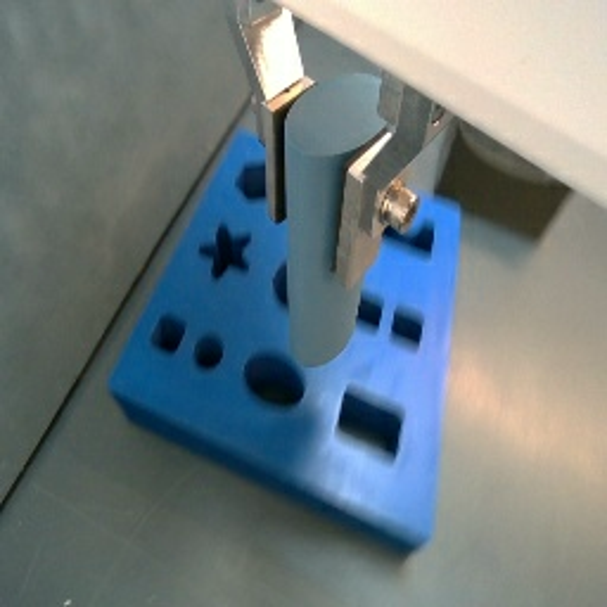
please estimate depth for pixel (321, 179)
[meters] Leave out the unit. 0.124
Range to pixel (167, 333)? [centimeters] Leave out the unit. 29.3
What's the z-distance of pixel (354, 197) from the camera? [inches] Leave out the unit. 4.6
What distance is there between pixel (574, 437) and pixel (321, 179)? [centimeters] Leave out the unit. 31.4
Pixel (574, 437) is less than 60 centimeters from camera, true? Yes.
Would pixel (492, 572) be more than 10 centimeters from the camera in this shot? Yes.
